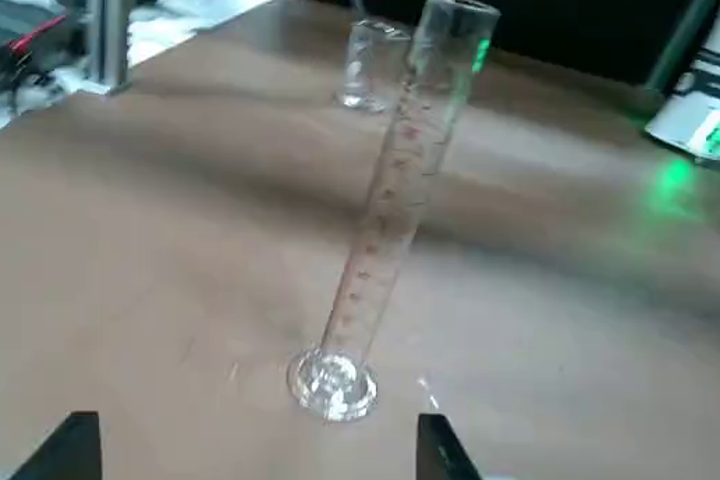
pointing at the graduated cylinder: required horizontal and vertical move
[cm]
=> 5.7 centimeters right, 4.9 centimeters up.
how far is the graduated cylinder in front of gripper along the direction its pointing
[cm]
=> 12.9 centimeters.
